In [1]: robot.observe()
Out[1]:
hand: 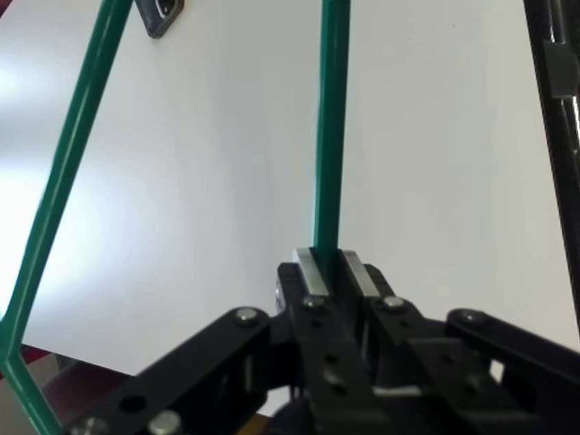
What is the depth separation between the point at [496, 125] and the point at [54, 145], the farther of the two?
489 millimetres
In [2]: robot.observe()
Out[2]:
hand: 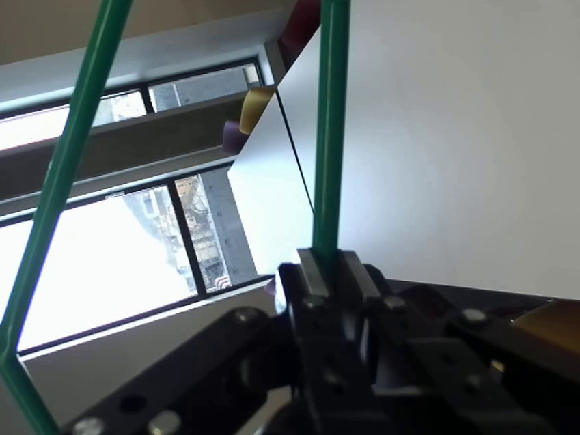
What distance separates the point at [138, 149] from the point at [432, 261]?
2586 millimetres
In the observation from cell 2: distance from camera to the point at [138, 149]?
3242 millimetres
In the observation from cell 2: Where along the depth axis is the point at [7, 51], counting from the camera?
2775 millimetres
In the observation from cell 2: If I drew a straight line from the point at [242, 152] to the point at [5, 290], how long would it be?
2083 millimetres
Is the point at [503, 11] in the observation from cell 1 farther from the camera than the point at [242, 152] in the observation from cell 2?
No
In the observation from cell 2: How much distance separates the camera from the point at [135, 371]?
3158 millimetres
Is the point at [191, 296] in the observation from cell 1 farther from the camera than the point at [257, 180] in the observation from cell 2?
No
